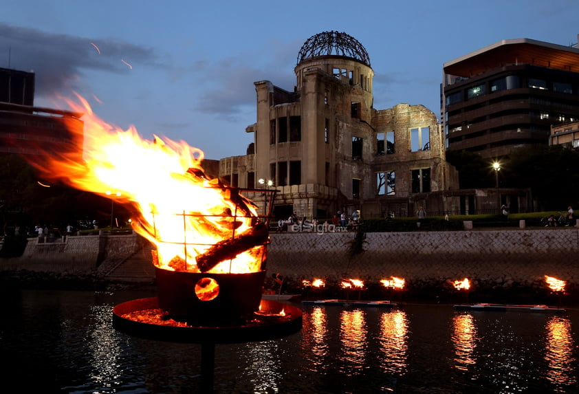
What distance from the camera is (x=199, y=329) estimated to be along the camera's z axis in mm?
5961

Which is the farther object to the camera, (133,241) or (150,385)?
(133,241)

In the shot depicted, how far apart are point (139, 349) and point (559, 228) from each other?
24840 mm

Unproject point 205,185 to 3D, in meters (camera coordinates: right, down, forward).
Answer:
(-1.25, -0.16, 7.06)

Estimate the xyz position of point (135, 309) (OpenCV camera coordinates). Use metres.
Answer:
(-2.51, 1.85, 7.74)

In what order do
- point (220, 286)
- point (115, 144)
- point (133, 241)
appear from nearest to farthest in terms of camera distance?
point (220, 286)
point (115, 144)
point (133, 241)

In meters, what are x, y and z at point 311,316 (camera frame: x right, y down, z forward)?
(1.07, 5.73, 22.67)

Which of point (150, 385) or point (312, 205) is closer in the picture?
point (150, 385)

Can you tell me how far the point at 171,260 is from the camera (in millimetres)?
6938

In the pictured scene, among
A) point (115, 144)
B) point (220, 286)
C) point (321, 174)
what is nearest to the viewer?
point (220, 286)

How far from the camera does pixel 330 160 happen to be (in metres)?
54.4

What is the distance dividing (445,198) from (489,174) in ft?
88.6

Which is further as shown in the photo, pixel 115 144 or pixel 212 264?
pixel 115 144

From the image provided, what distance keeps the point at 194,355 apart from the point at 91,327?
25.9 ft

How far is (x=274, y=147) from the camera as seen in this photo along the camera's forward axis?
53125mm

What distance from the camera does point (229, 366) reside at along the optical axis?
13938 mm

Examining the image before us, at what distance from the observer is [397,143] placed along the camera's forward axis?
60.0 meters

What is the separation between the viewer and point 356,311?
24.4 metres

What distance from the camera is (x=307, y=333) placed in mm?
18516

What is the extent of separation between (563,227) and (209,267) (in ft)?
94.1

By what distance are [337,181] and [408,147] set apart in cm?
1099

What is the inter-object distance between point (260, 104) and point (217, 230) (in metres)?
48.8

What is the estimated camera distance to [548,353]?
15.0m
